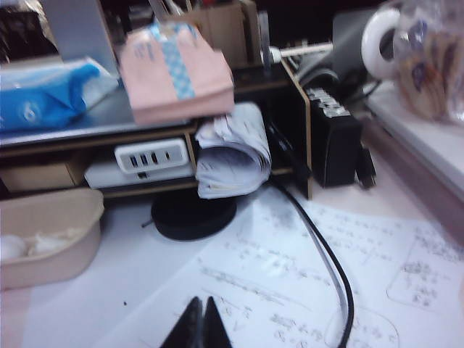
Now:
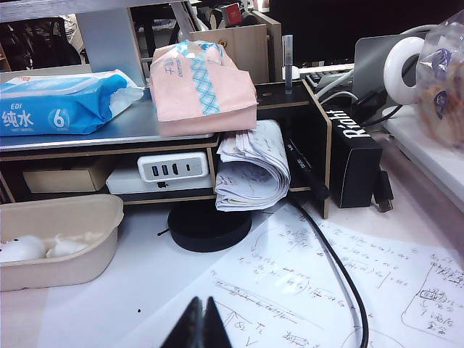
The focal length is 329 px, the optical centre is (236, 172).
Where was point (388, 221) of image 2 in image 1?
[371, 198]
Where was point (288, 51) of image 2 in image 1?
[265, 30]
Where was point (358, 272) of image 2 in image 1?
[343, 250]
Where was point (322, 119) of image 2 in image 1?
[301, 98]
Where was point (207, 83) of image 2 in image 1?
[180, 66]
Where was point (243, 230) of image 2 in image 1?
[228, 217]
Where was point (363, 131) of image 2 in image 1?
[343, 110]
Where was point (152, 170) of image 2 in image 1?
[131, 161]
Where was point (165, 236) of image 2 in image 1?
[150, 228]
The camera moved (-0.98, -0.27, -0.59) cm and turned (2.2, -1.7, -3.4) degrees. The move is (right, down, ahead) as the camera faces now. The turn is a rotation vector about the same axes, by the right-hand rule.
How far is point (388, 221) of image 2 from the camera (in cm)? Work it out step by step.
Same point in image 1: (371, 198)
Lens distortion: small
With the camera's turn undone = (371, 198) rotated by (-2.2, 1.7, 3.4) degrees = (381, 220)
Disparity in x = 381 − 388 = -7 px, too small to triangulate
Depth ≈ 38.2 cm
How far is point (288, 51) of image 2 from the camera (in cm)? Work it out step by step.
Same point in image 1: (265, 30)
Lens distortion: small
With the camera's turn undone = (265, 30) rotated by (-2.2, 1.7, 3.4) degrees = (282, 47)
Disparity in x = 282 − 288 = -6 px, too small to triangulate
Depth ≈ 45.1 cm
